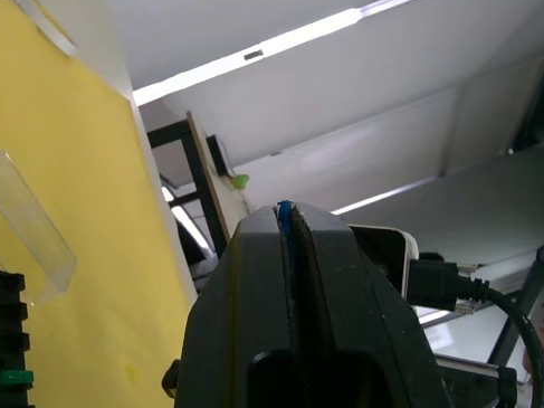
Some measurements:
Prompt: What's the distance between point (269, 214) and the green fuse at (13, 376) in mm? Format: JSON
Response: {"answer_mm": 148}

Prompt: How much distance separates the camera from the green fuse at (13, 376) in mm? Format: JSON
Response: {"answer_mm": 173}

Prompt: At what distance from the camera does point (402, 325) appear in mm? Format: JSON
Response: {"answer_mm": 64}

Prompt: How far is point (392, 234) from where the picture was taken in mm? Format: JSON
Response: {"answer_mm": 206}

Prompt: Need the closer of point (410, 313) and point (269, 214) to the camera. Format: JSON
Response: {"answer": "point (410, 313)"}

